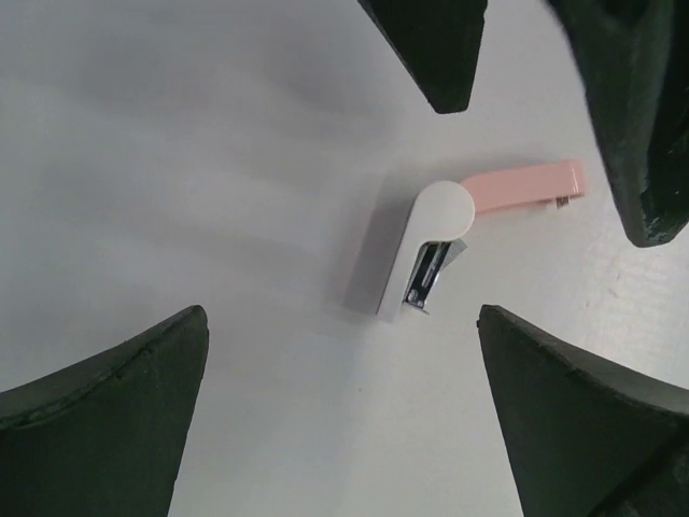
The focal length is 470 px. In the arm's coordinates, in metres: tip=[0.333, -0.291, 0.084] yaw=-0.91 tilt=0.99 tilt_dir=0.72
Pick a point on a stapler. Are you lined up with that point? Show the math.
Stapler: at (423, 242)
Going straight down, the gripper lands at: (358, 315)
Offset right in the picture ≈ 0.030 m
Offset up in the picture ≈ 0.030 m
Picture right, in the arm's axes = (cos(yaw), sin(yaw)) = (cos(-0.91), sin(-0.91)) = (0.614, -0.790)
Picture up, in the arm's axes = (-sin(yaw), cos(yaw)) = (0.790, 0.614)
Move = offset right × picture right + offset up × picture up = 0.030 × (0.614, -0.790) + 0.030 × (0.790, 0.614) = (0.042, -0.005) m
Target = tip + move = (0.333, -0.291) + (0.042, -0.005) = (0.375, -0.296) m
Distance to move = √(0.042² + (-0.005)²) = 0.042 m
Lined up (within 0.02 m)? 0.042 ≥ 0.02, so no
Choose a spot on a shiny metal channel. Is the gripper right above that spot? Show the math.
Shiny metal channel: at (431, 275)
Going straight down, the gripper lands at: (358, 315)
Offset right in the picture ≈ 0.033 m
Offset up in the picture ≈ 0.018 m
Picture right, in the arm's axes = (cos(yaw), sin(yaw)) = (cos(-0.91), sin(-0.91)) = (0.614, -0.790)
Picture up, in the arm's axes = (-sin(yaw), cos(yaw)) = (0.790, 0.614)
Move = offset right × picture right + offset up × picture up = 0.033 × (0.614, -0.790) + 0.018 × (0.790, 0.614) = (0.034, -0.015) m
Target = tip + move = (0.333, -0.291) + (0.034, -0.015) = (0.367, -0.306) m
Distance to move = √(0.034² + (-0.015)²) = 0.037 m
Lined up (within 0.02 m)? 0.037 ≥ 0.02, so no
